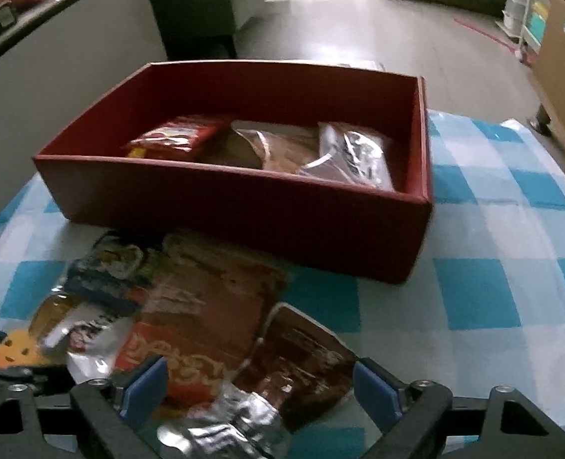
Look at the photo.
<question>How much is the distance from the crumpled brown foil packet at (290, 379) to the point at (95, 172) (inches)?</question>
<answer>7.2 in</answer>
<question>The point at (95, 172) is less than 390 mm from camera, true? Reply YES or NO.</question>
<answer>YES</answer>
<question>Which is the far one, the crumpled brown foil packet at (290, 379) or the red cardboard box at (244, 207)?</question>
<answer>The red cardboard box</answer>
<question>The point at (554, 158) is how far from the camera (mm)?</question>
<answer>684 mm</answer>
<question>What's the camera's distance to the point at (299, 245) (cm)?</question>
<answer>22.3 cm</answer>
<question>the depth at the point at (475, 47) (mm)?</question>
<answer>1065 mm</answer>
